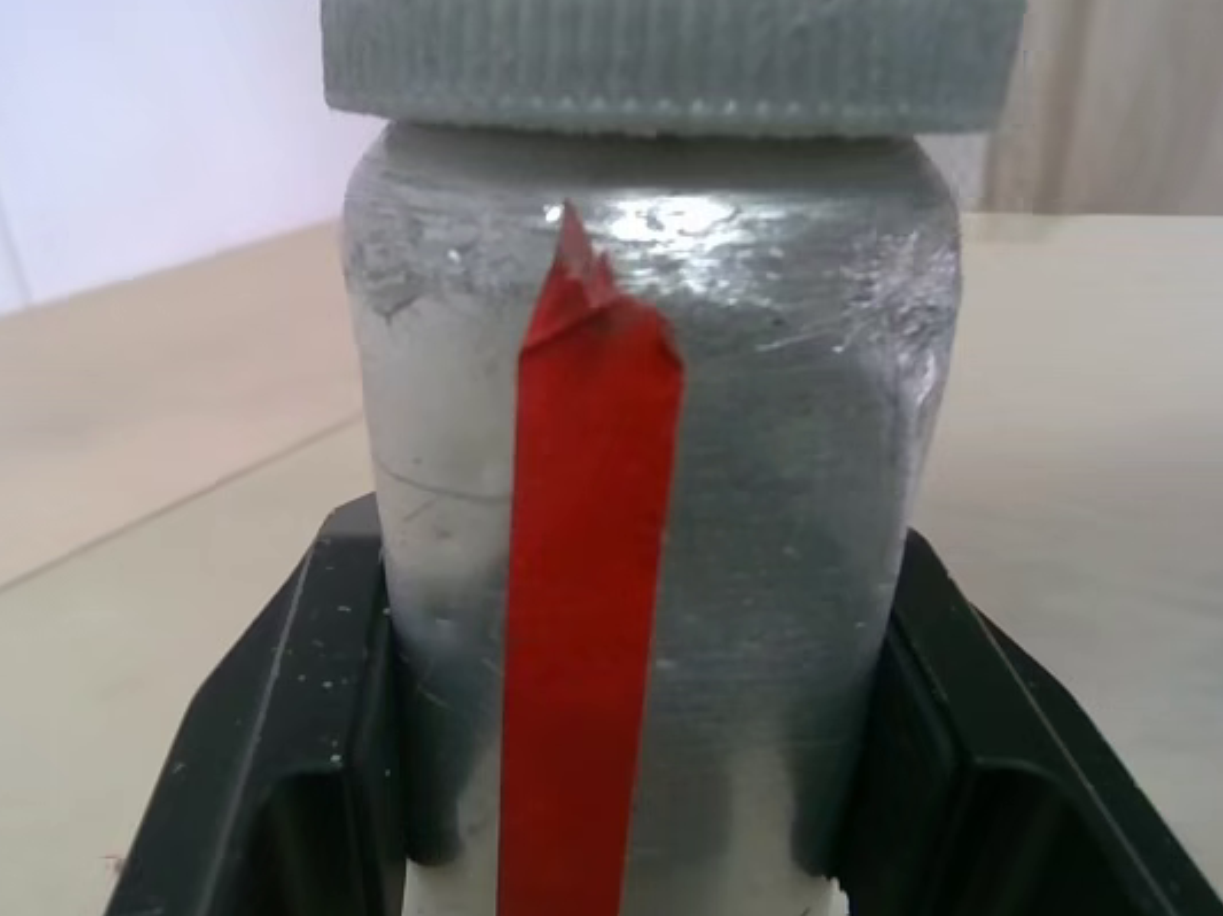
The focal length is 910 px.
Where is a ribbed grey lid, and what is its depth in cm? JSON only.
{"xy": [558, 40], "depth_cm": 5.3}
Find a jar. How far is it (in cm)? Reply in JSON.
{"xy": [721, 109], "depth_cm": 5.3}
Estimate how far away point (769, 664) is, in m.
0.06
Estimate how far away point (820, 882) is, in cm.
7.4
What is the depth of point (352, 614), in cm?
6.9
